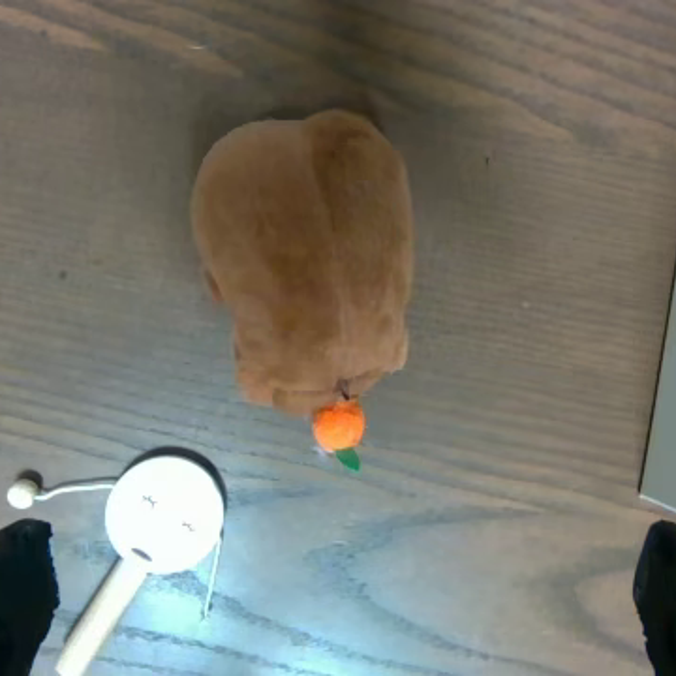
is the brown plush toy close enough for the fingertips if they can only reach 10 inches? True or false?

true

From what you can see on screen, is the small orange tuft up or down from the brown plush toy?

down

